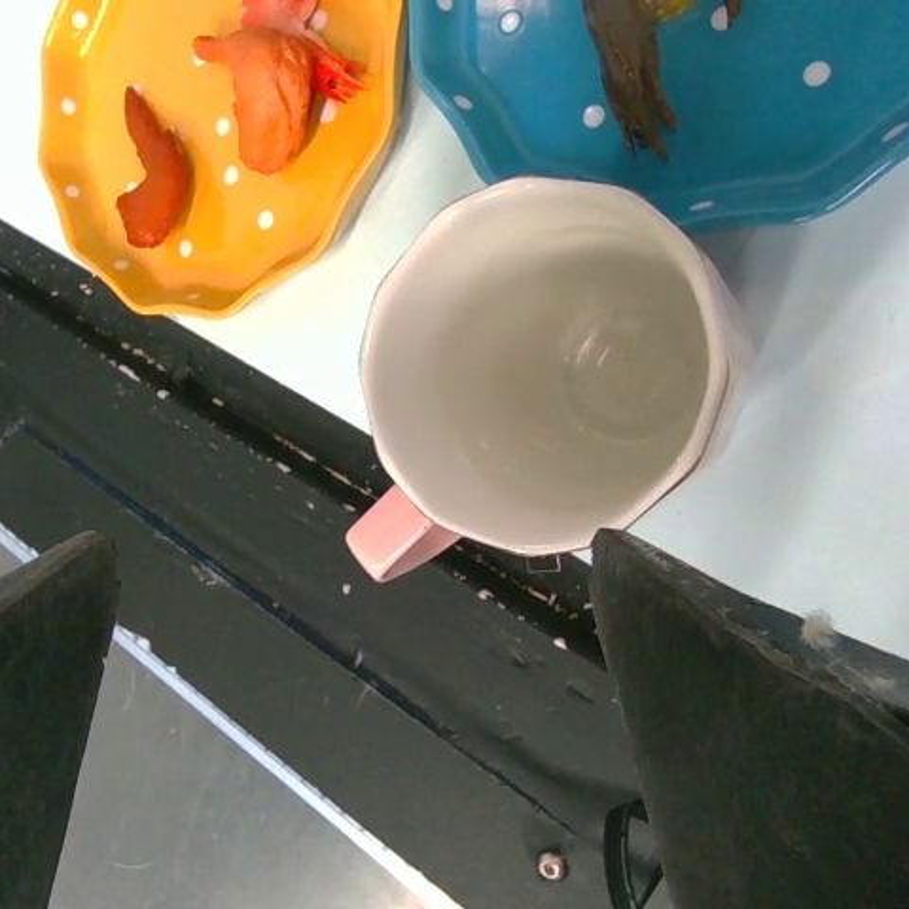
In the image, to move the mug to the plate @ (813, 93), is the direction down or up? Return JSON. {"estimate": "up"}
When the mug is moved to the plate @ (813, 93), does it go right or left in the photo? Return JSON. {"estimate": "right"}
